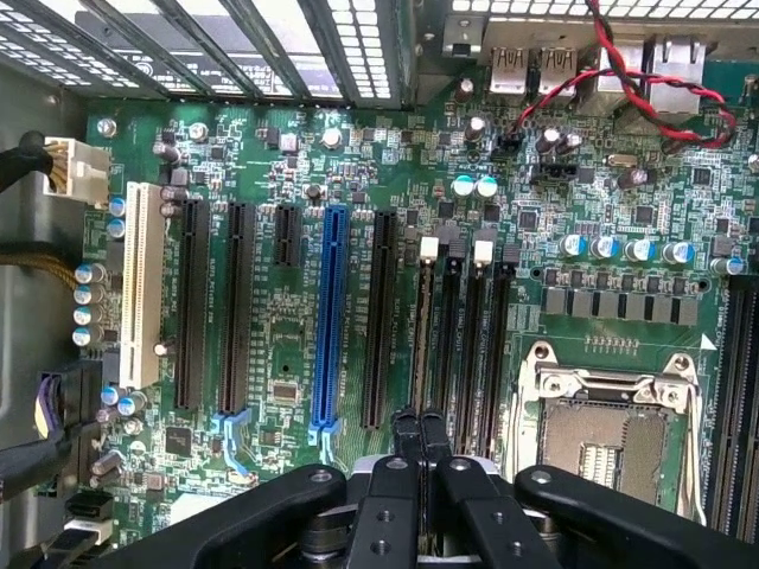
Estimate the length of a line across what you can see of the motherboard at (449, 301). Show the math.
Real span ≈ 27.1 cm
Opposite edges: (80, 317), (733, 290)
Span in the image = sqrt((733 - 80)^2 + (317 - 290)^2) = 654 px
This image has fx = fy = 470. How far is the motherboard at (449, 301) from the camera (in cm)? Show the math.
Depth = focal length * real span / span in the image = 470 * 27.1 / 654 = 19.5 cm
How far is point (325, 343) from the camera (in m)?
0.193
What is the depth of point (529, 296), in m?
0.192
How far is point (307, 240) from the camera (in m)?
0.199
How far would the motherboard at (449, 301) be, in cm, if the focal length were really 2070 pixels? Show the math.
Depth = focal length * real span / span in the image = 2070 * 27.1 / 654 = 85.8 cm
